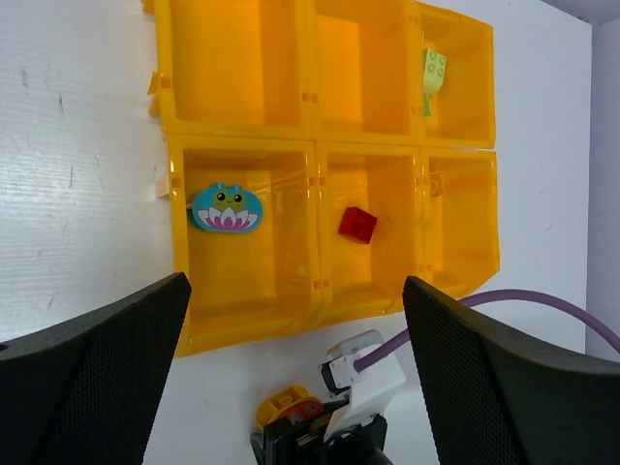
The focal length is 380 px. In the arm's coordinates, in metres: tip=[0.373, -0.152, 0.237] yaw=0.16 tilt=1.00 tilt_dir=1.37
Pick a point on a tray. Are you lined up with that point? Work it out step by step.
Tray: at (243, 325)
Spot straight below the gripper: (187, 258)
Gap right in the picture ~ 0.043 m
Gap up in the picture ~ -0.059 m
Picture right, in the arm's axes = (cos(yaw), sin(yaw)) = (cos(0.16), sin(0.16)) = (0.987, 0.159)
Picture up, in the arm's axes = (-sin(yaw), cos(yaw)) = (-0.159, 0.987)
Move = gap right * picture right + gap up * picture up = 0.043 * (0.987, 0.159) + (-0.059) * (-0.159, 0.987) = (0.052, -0.051) m
New position = tip + move = (0.373, -0.152) + (0.052, -0.051) = (0.425, -0.203) m
Distance to move = sqrt(0.052**2 + (-0.051)**2) = 0.073 m
Lined up (within 0.02 m)? 0.073 >= 0.02, so no
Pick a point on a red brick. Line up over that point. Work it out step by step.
Red brick: at (357, 224)
Spot straight below the gripper: (187, 258)
Gap right in the picture ~ 0.173 m
Gap up in the picture ~ 0.037 m
Picture right, in the arm's axes = (cos(yaw), sin(yaw)) = (cos(0.16), sin(0.16)) = (0.987, 0.159)
Picture up, in the arm's axes = (-sin(yaw), cos(yaw)) = (-0.159, 0.987)
Move = gap right * picture right + gap up * picture up = 0.173 * (0.987, 0.159) + 0.037 * (-0.159, 0.987) = (0.165, 0.064) m
New position = tip + move = (0.373, -0.152) + (0.165, 0.064) = (0.538, -0.088) m
Distance to move = sqrt(0.165**2 + 0.064**2) = 0.177 m
Lined up before the move (within 0.02 m)? 0.177 >= 0.02, so no
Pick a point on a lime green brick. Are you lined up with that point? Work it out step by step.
Lime green brick: at (433, 71)
Spot straight below the gripper: (187, 258)
Gap right in the picture ~ 0.277 m
Gap up in the picture ~ 0.226 m
Picture right, in the arm's axes = (cos(yaw), sin(yaw)) = (cos(0.16), sin(0.16)) = (0.987, 0.159)
Picture up, in the arm's axes = (-sin(yaw), cos(yaw)) = (-0.159, 0.987)
Move = gap right * picture right + gap up * picture up = 0.277 * (0.987, 0.159) + 0.226 * (-0.159, 0.987) = (0.237, 0.267) m
New position = tip + move = (0.373, -0.152) + (0.237, 0.267) = (0.610, 0.115) m
Distance to move = sqrt(0.237**2 + 0.267**2) = 0.357 m
Lined up (within 0.02 m)? 0.357 >= 0.02, so no
